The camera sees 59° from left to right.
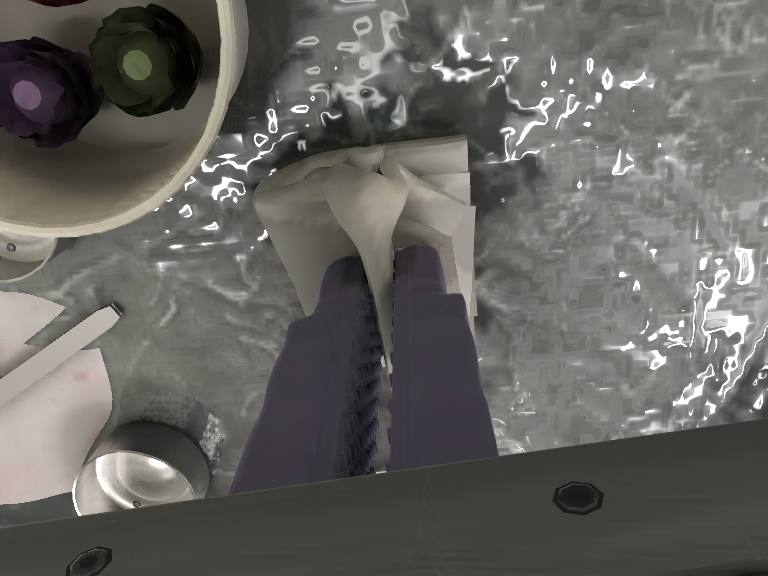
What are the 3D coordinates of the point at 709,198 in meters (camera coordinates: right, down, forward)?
(0.086, -0.024, 0.179)

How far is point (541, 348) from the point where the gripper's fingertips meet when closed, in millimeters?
48

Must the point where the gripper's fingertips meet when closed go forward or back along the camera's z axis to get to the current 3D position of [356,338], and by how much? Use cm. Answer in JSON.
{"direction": "back", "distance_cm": 4.7}

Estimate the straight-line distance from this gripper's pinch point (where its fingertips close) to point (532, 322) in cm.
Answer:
4.3

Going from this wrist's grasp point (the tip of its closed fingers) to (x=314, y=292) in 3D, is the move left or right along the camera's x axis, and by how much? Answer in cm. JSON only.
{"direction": "left", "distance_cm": 2.0}

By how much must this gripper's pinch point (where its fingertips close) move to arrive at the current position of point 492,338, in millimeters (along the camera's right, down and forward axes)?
(30, 13, 10)

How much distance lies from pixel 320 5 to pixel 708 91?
98 millimetres

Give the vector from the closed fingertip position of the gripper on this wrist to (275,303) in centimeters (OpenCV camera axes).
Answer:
(-3.2, 0.3, 0.8)

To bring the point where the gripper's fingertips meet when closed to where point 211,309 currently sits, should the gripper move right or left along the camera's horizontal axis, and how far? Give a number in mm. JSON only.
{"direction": "left", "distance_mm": 51}

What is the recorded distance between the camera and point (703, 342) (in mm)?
195

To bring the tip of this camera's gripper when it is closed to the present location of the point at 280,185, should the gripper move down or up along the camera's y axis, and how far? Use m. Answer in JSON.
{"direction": "up", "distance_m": 0.027}

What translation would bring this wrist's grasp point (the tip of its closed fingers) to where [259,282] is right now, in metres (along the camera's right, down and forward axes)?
(-0.036, -0.003, 0.006)

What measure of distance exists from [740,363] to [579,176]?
75mm

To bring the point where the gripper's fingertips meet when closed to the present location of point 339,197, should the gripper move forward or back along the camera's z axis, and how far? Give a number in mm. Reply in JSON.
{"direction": "back", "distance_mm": 30}

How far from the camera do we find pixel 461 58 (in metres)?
0.167

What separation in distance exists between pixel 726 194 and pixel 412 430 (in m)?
0.125

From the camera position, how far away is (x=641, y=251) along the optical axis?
0.185m

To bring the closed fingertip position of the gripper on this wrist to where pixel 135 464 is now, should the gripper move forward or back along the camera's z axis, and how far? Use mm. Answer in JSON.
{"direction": "forward", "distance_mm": 28}

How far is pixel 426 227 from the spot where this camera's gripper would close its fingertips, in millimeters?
21

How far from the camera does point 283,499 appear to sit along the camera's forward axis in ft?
0.245
